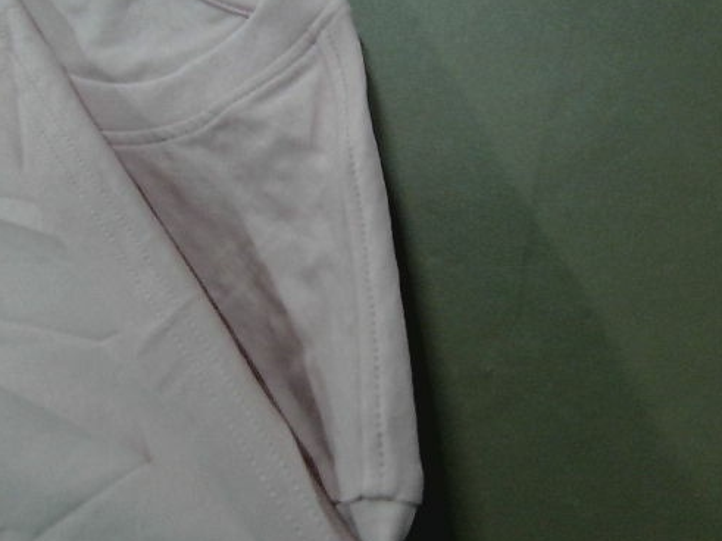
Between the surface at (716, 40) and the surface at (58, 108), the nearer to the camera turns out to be the surface at (716, 40).
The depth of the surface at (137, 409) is 0.208 m.
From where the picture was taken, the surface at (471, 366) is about 0.196 m away.
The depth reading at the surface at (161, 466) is 0.203 m.
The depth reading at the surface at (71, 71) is 0.224 m.
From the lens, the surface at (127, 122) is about 0.217 m away.
